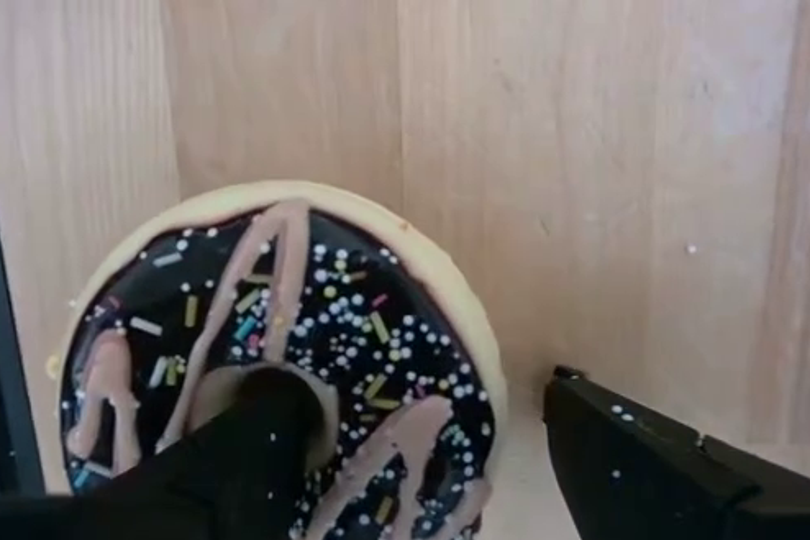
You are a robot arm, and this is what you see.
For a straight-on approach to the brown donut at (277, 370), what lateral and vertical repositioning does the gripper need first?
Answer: left 2.6 cm, then up 1.6 cm
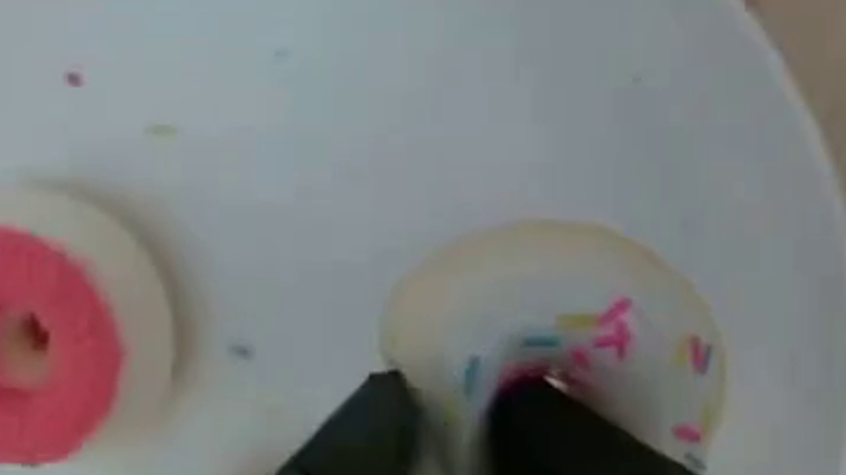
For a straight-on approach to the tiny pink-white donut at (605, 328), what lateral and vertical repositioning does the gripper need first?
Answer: right 2.1 cm, then up 1.1 cm
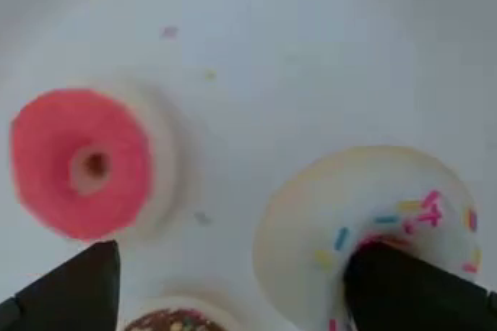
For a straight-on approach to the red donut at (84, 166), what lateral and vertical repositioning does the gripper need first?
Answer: left 4.0 cm, then up 0.9 cm
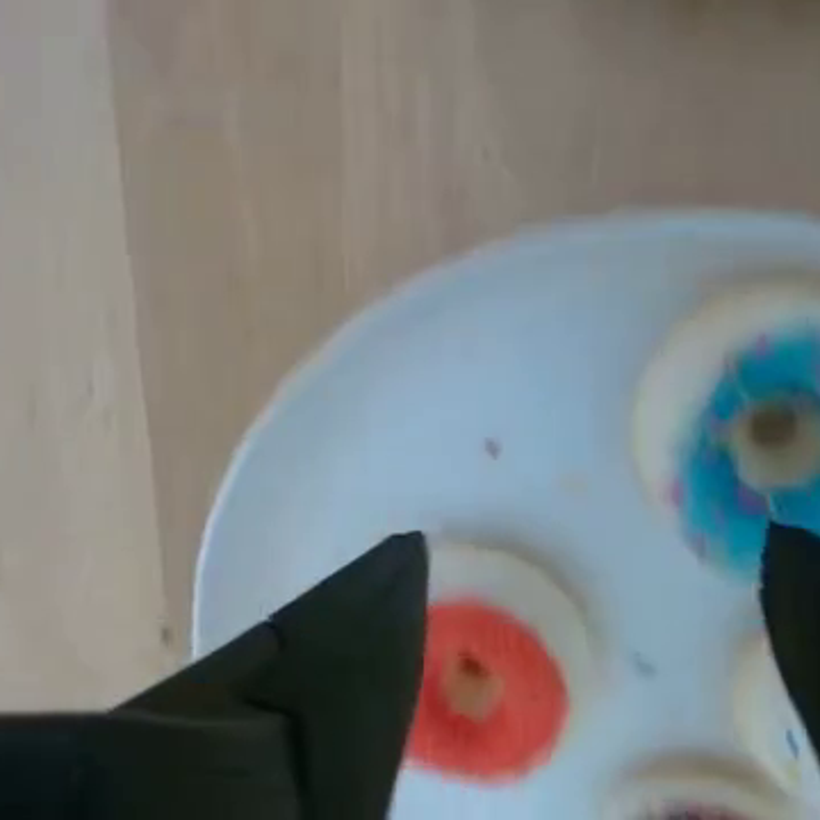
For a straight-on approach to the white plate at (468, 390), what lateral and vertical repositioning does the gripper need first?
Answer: left 2.1 cm, then up 1.0 cm
